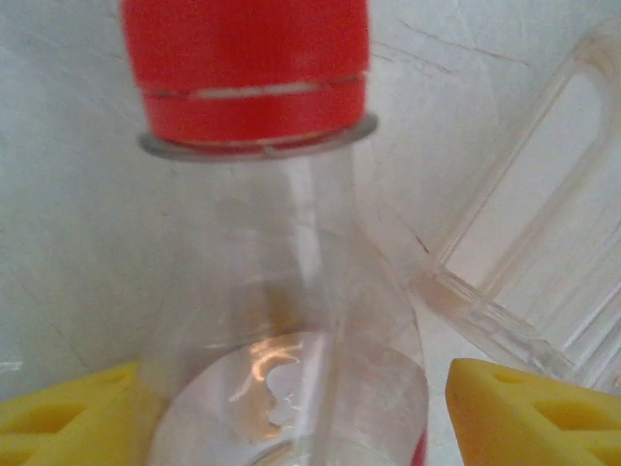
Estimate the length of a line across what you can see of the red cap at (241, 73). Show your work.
True size ≈ 5.0 cm
Opposite edges: (133, 73), (366, 73)
Size in the image = 366 − 133 = 233 px
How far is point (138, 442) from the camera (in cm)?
7.6
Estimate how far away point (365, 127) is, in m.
0.097
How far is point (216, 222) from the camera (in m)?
0.089
